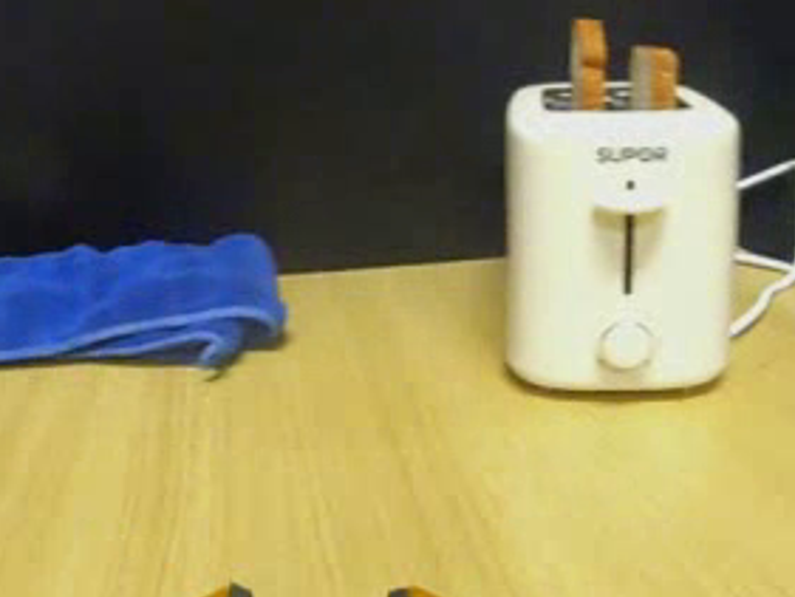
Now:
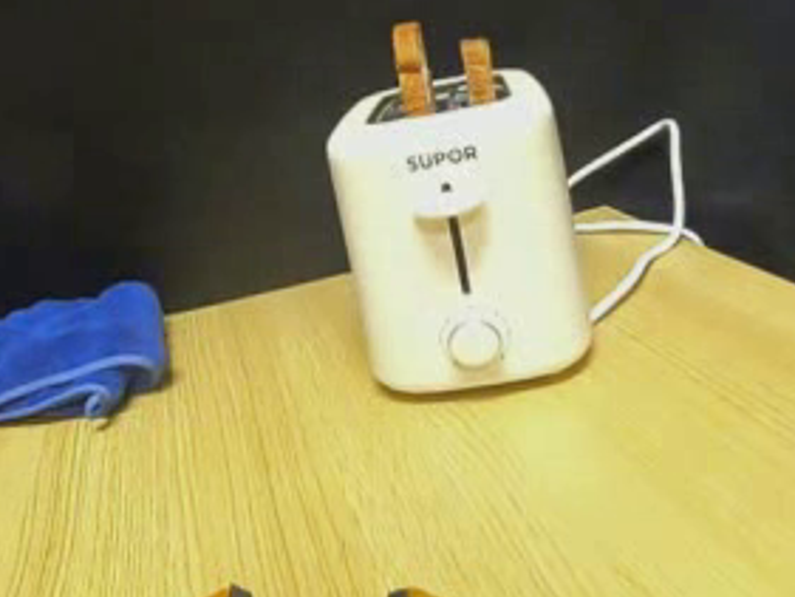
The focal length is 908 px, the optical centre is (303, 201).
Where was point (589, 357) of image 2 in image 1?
[723, 377]
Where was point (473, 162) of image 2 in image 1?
[661, 164]
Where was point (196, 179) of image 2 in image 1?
[329, 141]
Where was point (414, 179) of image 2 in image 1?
[601, 171]
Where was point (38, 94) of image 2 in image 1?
[191, 31]
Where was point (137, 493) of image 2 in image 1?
[255, 452]
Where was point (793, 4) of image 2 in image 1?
out of view
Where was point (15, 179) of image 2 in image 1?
[149, 114]
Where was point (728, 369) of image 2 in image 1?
out of view
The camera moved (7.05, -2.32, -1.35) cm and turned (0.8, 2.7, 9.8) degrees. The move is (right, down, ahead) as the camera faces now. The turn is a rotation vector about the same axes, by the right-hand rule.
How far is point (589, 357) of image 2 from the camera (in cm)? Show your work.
In image 1: (723, 377)
Lens distortion: too large to triangulate
Depth by eye: about 51.9 cm
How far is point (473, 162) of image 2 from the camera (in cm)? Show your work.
In image 1: (661, 164)
Lens distortion: too large to triangulate
Depth by eye: about 47.4 cm
